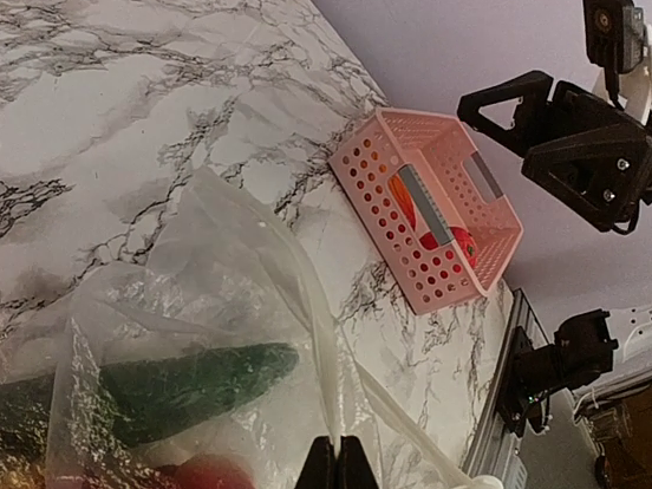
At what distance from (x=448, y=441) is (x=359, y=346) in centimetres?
14.2

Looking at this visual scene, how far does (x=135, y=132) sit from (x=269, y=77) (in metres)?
0.205

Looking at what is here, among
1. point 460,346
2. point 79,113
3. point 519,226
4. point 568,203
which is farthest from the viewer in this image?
point 519,226

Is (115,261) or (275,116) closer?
(115,261)

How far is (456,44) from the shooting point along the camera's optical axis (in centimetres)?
59.4

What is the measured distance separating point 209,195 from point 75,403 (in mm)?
171

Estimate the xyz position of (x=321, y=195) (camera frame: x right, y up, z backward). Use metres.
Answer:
(-0.004, 0.048, -0.386)

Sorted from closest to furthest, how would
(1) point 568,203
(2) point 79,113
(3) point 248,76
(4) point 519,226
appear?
(1) point 568,203
(2) point 79,113
(3) point 248,76
(4) point 519,226

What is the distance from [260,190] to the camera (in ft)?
1.080

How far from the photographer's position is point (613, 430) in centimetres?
63.8

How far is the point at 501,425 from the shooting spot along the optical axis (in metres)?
0.425

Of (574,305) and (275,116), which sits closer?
(275,116)

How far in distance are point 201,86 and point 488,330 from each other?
465 mm

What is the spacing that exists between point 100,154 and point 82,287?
0.097 meters

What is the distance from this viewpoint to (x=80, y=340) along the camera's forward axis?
18.6 centimetres

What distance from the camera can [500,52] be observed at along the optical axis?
564 mm

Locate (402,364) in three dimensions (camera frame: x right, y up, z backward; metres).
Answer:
(0.070, -0.111, -0.352)

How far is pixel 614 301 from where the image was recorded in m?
0.594

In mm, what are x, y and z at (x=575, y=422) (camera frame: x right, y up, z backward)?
(492, -352, -626)

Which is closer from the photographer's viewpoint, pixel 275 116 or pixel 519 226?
pixel 275 116

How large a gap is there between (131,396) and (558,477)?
24.40 inches

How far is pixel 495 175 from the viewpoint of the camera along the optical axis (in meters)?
0.641

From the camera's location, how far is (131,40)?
29.8 centimetres
